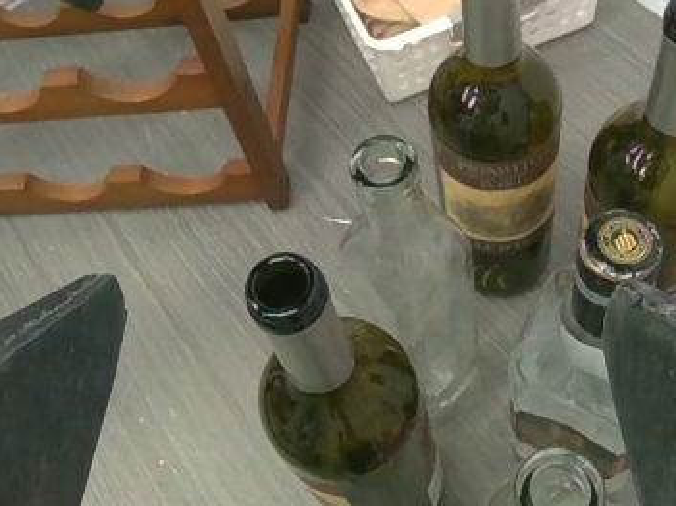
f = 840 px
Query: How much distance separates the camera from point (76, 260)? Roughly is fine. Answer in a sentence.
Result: The camera's distance to point (76, 260) comes out to 67 centimetres.
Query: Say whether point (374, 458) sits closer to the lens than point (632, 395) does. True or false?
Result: False.
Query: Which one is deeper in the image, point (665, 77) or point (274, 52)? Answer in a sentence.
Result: Depth comparison of point (274, 52) and point (665, 77): the farther is point (274, 52).
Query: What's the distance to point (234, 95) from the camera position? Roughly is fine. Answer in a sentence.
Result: Measured from the camera, point (234, 95) is 55 centimetres away.
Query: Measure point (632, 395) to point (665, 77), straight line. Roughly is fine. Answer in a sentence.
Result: Point (632, 395) and point (665, 77) sit about 25 centimetres from each other.
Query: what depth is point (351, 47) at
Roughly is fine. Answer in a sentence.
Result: Point (351, 47) appears at a camera distance of 73 centimetres.
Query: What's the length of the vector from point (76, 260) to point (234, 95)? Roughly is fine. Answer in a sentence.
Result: A string stretched from point (76, 260) to point (234, 95) would measure 22 centimetres.
